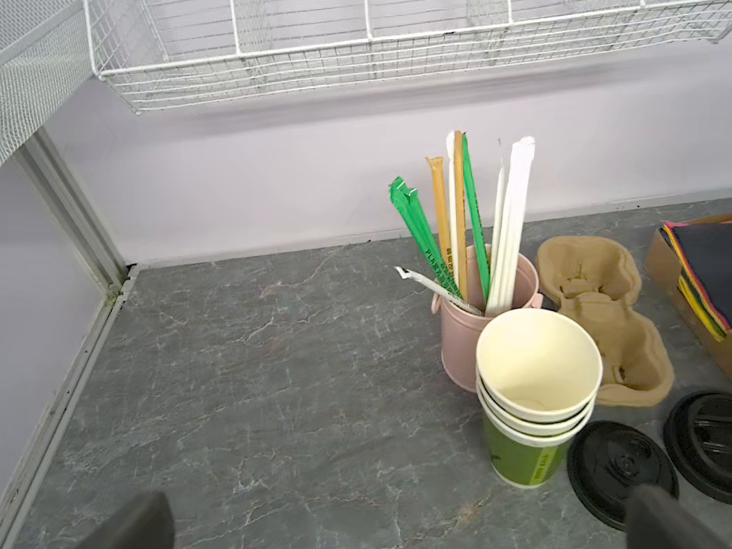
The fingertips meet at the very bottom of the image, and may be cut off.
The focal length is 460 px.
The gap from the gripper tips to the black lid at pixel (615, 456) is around 15 inches.
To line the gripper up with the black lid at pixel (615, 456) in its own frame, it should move 8 inches right and 9 inches down.
